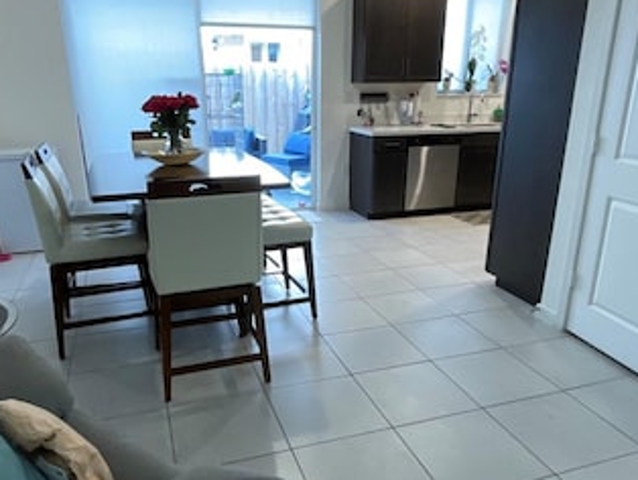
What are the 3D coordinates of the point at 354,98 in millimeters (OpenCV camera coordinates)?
(344, -1383, 5414)

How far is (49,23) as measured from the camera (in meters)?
4.27

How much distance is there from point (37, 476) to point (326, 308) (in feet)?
7.75

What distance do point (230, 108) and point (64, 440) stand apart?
683 cm

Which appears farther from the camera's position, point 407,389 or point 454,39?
point 454,39

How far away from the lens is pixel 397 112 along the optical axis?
5601mm

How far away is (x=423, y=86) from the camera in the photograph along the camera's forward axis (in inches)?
223

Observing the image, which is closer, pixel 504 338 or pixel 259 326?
pixel 259 326

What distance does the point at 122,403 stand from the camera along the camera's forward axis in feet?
7.49

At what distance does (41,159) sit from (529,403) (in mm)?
2856

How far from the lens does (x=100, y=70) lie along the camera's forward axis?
4.61 metres

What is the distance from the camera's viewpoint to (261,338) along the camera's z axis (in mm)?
2431

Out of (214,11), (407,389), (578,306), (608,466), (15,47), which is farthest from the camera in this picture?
(214,11)

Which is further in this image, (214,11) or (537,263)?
(214,11)

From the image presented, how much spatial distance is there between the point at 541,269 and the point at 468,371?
0.96 meters

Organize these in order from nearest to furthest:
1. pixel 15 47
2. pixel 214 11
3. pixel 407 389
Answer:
pixel 407 389, pixel 15 47, pixel 214 11

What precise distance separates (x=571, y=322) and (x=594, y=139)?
38.0 inches

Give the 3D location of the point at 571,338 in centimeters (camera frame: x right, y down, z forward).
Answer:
(135, 54, 288)

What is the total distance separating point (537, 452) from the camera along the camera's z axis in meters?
1.99

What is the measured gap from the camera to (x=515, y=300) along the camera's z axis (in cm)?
338

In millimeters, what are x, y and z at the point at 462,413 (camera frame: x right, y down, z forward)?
(601, 741, 2229)

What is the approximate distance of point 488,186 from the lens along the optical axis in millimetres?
5562

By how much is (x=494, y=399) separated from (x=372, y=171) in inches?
122
